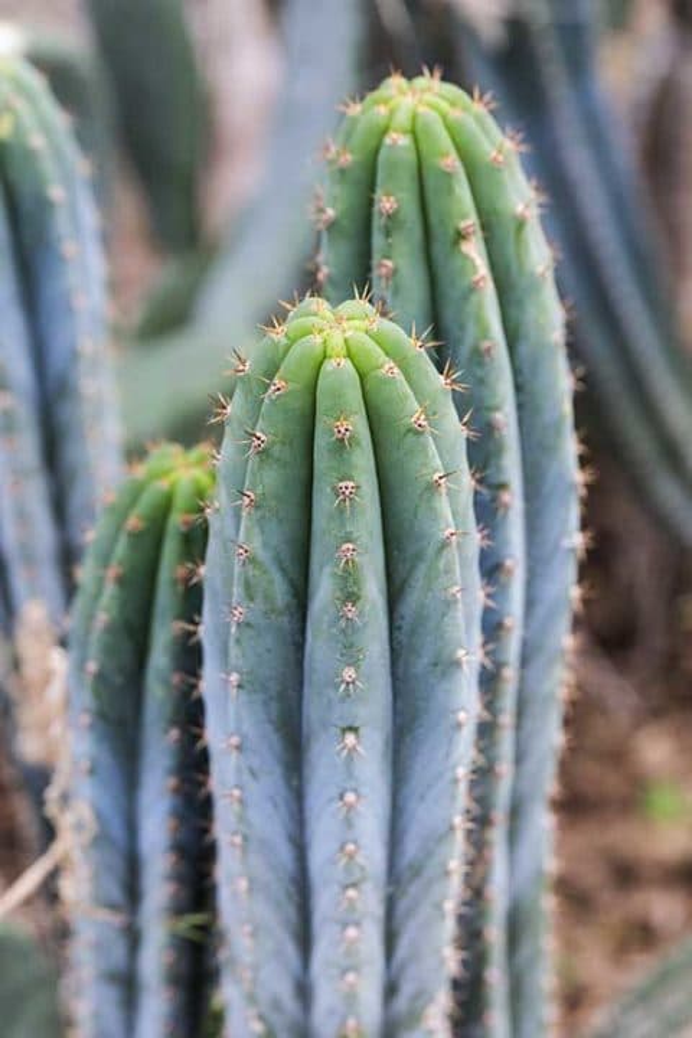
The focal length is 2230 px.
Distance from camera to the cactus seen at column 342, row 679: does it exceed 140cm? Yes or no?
No
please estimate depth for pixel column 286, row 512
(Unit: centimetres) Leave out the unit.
70.3
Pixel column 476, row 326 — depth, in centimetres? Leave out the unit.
76.5
